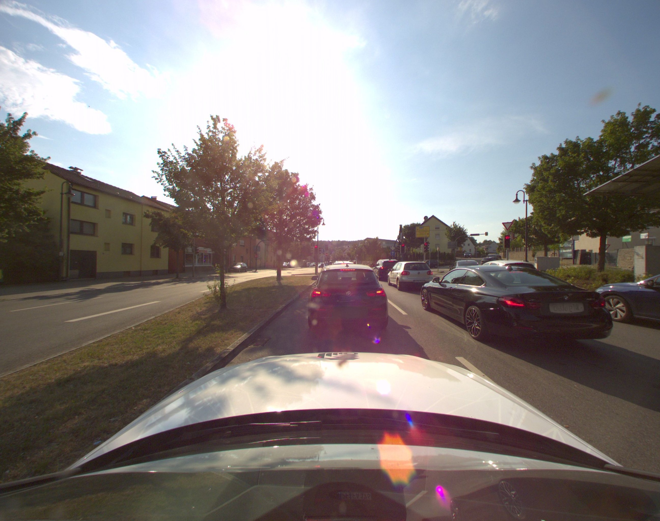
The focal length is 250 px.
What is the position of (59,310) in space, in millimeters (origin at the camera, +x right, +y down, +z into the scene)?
(-9081, 1685, 8156)

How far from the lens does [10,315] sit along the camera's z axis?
7.57 metres

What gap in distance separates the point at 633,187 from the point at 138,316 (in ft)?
59.9

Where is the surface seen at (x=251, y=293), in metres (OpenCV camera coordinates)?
(-3.72, 1.52, 11.06)

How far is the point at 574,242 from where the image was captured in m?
36.1

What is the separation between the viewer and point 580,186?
47.6 feet

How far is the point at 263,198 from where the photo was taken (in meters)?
6.51

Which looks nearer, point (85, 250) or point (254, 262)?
point (85, 250)

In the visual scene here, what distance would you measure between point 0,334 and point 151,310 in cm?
288

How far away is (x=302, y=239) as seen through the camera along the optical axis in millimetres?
17065

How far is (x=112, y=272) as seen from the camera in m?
21.2

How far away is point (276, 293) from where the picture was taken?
36.0 feet

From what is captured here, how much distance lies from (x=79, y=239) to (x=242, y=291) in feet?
53.8

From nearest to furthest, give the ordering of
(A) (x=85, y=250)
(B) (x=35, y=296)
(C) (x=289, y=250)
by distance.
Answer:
1. (B) (x=35, y=296)
2. (A) (x=85, y=250)
3. (C) (x=289, y=250)

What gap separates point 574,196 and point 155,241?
97.9 ft

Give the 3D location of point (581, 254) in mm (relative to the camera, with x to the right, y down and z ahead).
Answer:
(35080, -698, 35086)

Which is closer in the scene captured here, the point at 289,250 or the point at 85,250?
the point at 85,250

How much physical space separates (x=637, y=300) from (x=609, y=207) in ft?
35.2

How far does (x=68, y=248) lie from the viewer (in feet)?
57.6

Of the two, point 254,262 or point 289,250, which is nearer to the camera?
point 254,262

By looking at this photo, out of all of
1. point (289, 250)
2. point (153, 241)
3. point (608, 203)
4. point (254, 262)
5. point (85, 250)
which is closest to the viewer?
point (608, 203)

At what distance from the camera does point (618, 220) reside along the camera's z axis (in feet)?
38.4

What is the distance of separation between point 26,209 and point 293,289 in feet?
44.6
